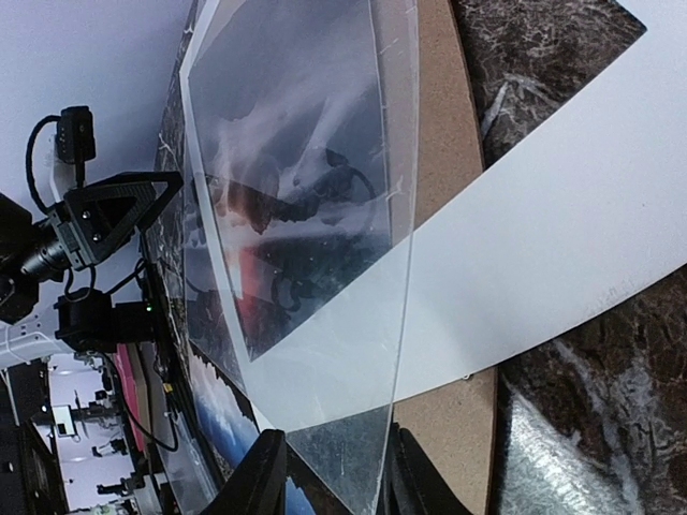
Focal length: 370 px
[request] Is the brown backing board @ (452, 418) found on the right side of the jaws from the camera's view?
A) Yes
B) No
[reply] A) Yes
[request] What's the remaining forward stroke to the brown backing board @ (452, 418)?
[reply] 1.6 cm
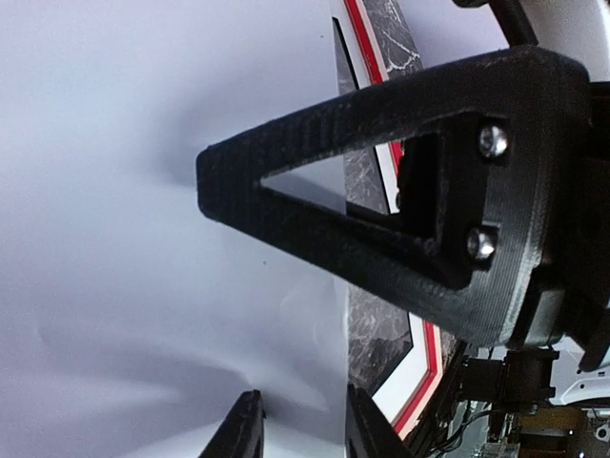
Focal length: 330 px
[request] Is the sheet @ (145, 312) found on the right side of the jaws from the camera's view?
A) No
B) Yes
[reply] A) No
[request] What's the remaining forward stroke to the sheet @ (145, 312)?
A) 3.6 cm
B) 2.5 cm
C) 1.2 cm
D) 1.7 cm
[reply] A) 3.6 cm
